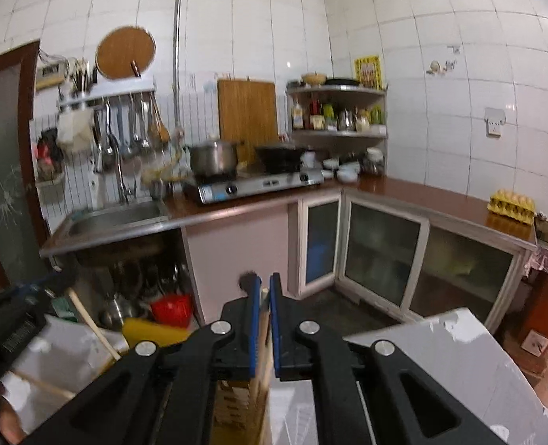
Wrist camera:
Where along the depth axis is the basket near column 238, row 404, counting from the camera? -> about 181 mm
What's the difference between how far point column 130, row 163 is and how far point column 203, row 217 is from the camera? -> about 226 mm
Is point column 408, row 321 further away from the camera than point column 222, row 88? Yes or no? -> no
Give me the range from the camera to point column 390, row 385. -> about 49 mm
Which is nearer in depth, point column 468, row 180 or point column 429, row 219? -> point column 429, row 219
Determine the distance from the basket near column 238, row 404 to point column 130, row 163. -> about 1349 mm
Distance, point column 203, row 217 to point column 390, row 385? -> about 949 mm
